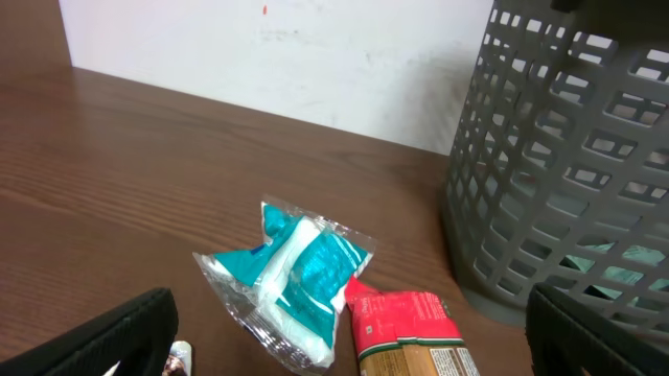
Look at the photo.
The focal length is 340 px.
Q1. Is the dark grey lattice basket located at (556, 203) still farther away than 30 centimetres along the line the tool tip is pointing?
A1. no

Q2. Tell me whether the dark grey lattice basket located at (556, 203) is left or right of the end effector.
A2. right

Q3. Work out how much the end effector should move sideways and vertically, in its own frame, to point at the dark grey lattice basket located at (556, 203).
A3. 15.2 centimetres right and 3.9 centimetres down

